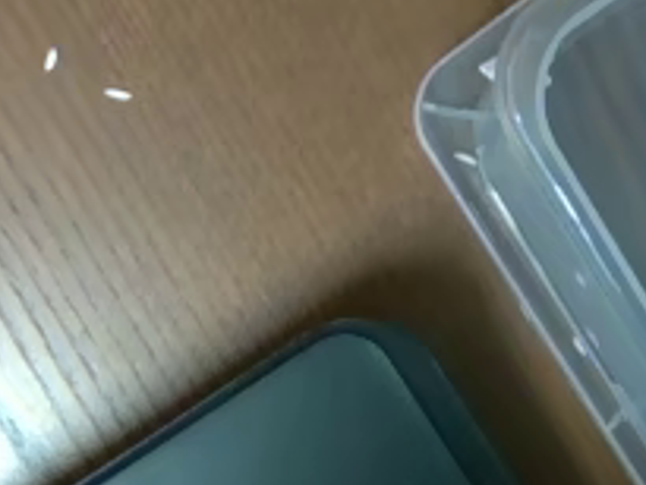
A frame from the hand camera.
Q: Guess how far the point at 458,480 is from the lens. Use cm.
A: Around 31.4 cm.
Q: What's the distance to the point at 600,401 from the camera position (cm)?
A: Somewhere near 31.6 cm.
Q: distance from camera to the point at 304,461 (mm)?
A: Depth: 312 mm.
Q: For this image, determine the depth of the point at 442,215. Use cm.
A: The point at 442,215 sits about 31.1 cm away.
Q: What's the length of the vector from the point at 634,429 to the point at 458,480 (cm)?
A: About 5.7 cm, straight-line.
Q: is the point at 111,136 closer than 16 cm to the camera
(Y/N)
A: N
